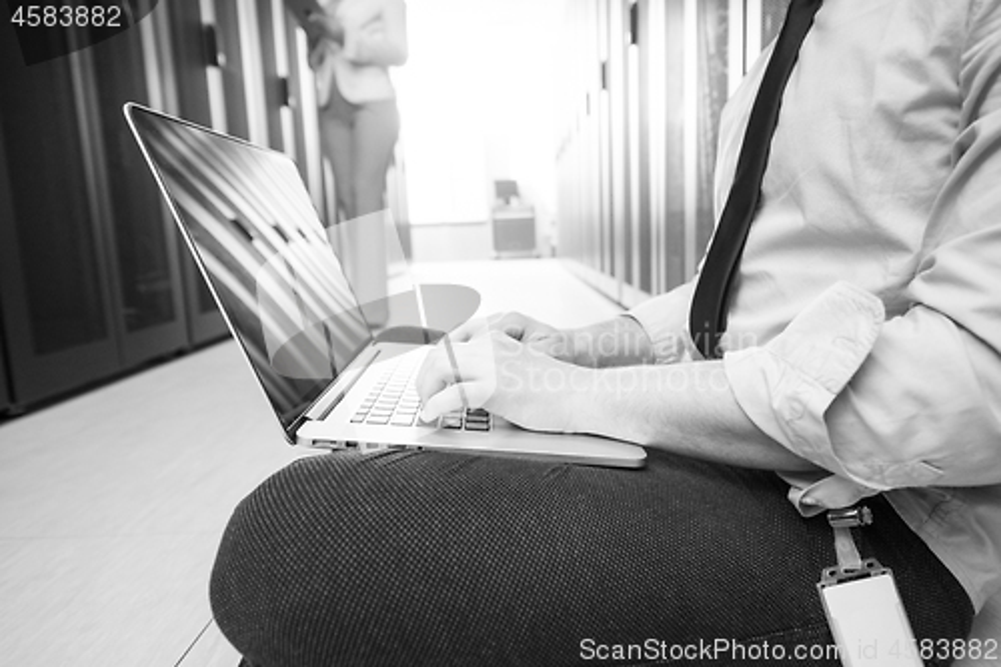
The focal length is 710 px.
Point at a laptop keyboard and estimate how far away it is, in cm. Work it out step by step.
Pixel: (407, 405)
Edge pixels: (365, 397), (491, 423)
Size in pixels = sqrt((491 - 365)^2 + (423 - 397)^2) = 129 px
Actual size ≈ 9.3 cm
Distance = focal length * actual size / size in pixels = 710 * 9.3 / 129 = 51.2 cm
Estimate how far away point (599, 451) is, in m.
0.423
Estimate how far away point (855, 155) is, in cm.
42.3
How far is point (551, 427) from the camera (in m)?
0.446
